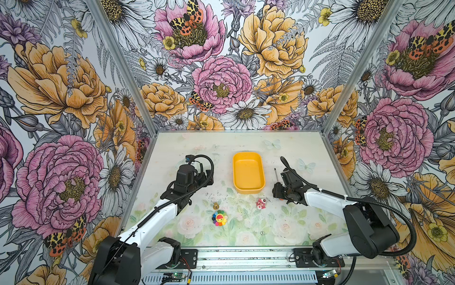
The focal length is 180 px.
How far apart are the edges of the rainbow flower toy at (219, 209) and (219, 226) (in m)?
0.078
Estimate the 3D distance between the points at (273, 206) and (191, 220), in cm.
40.7
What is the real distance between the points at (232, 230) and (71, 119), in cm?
76.7
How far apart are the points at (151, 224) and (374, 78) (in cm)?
110.7
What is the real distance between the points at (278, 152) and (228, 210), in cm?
48.5
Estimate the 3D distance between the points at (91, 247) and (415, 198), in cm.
126.1
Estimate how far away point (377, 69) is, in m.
0.836
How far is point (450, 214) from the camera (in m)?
0.563
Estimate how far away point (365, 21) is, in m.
0.791
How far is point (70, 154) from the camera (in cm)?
62.7
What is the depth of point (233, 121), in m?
1.222
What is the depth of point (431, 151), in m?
0.614
